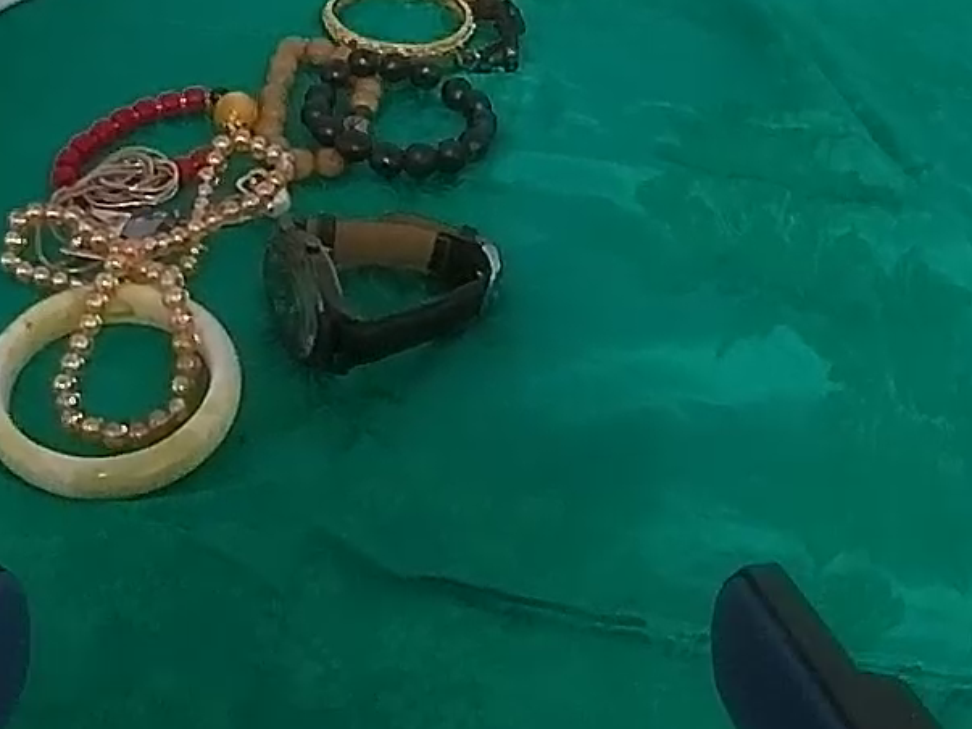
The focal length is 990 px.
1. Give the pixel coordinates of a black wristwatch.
<378, 287>
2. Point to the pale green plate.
No pale green plate in view
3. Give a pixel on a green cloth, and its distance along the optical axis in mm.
<866, 339>, 316 mm
